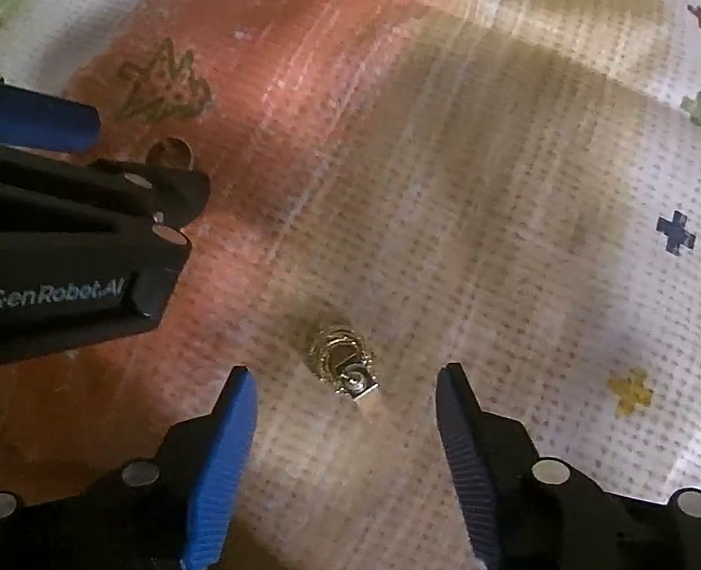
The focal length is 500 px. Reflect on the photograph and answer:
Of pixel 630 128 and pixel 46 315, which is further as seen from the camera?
pixel 630 128

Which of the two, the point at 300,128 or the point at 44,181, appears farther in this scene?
the point at 300,128

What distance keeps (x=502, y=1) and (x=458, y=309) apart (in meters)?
0.12

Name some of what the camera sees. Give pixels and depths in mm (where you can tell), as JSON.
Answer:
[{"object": "ornate ring", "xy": [342, 360]}, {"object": "striped cloth", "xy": [557, 140], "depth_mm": 153}]

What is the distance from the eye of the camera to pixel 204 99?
0.539 feet

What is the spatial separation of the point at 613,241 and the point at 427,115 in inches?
2.96

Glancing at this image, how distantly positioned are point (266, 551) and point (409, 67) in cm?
16.8

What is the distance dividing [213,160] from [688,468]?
0.19 meters

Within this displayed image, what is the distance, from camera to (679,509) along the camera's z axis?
64mm

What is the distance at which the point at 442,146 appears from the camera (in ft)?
0.51

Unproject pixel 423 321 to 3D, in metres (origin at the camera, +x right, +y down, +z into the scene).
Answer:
(0.022, 0.011, 0.146)

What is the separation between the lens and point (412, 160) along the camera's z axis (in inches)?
6.15

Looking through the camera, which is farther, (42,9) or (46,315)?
(42,9)

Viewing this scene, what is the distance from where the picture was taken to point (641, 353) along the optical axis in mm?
136

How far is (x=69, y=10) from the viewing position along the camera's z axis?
0.18 m

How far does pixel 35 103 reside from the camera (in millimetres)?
126

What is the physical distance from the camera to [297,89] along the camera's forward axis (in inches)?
6.45

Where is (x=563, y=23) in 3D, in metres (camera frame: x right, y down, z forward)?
(0.084, -0.102, 0.162)
